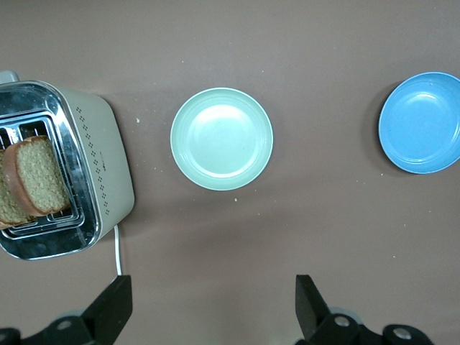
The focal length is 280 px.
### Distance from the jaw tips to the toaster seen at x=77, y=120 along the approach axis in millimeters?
241

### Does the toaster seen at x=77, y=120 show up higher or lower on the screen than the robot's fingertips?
Higher.

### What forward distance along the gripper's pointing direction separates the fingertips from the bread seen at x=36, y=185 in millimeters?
203

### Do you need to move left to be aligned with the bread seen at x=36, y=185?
Yes.

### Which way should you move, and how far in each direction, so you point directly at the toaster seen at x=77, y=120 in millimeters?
211 left, 120 up

